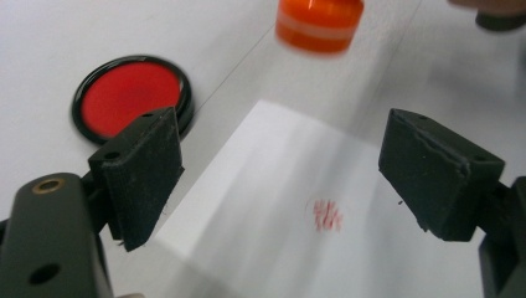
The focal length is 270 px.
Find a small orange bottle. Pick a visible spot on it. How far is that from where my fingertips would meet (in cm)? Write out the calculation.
Where the fingertips would meet: pixel (275, 137), depth ≈ 10.8 cm
Small orange bottle: pixel (316, 22), depth ≈ 8.0 cm
Ahead = object depth - fingertip depth = 8.0 - 10.8 = -2.8 cm
Right of the fingertips ≈ 1.1 cm
Down from the fingertips ≈ -3.3 cm
Distance = sqrt(ahead^2 + right^2 + down^2) = sqrt((-2.8)^2 + 1.1^2 + (-3.3)^2) = 4.5 cm
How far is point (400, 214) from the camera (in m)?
0.14
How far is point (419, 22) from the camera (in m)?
0.22
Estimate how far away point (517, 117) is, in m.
0.17
